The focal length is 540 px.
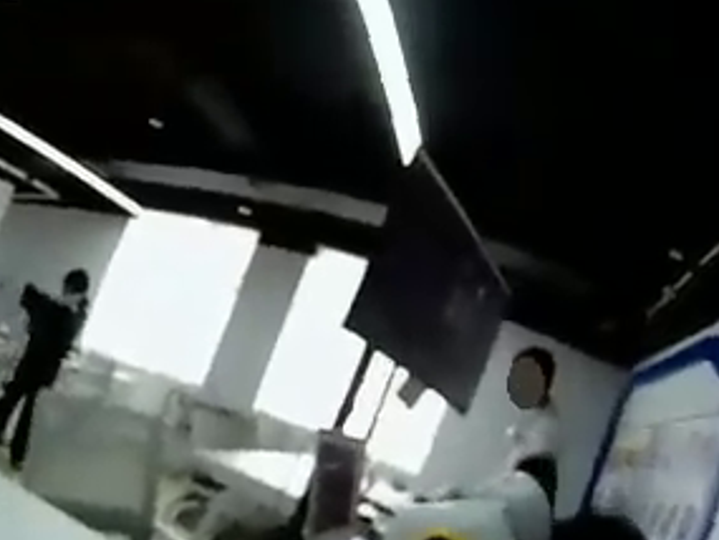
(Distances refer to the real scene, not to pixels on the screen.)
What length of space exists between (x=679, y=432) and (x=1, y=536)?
3242 millimetres

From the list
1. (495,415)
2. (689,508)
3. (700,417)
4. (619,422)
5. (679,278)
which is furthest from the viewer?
(495,415)

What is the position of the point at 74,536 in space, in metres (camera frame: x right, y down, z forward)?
(-0.509, 0.454, 0.766)

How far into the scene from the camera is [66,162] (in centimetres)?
432.4

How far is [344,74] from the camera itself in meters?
2.953

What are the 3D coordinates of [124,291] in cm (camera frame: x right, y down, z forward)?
(-242.0, 13.3, 524.9)

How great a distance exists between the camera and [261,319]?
5045 mm

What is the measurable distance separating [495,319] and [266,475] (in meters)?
1.379

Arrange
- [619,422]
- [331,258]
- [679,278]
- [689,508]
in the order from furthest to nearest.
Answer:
[331,258], [619,422], [679,278], [689,508]

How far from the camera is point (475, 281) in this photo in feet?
3.956

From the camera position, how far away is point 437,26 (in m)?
2.257

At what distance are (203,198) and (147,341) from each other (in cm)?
156.7

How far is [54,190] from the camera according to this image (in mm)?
5444

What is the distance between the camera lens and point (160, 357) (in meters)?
4.957

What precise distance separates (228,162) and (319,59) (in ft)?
5.876

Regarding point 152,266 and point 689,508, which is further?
point 152,266

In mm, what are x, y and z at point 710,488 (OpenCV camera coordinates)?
(1698, 810, 1977)

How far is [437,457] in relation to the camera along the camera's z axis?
4.239m

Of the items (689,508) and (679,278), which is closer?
(689,508)

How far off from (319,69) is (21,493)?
106.07 inches

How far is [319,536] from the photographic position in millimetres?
944

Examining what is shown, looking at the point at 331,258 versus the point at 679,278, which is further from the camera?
the point at 331,258

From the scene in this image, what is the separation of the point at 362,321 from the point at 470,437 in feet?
12.452
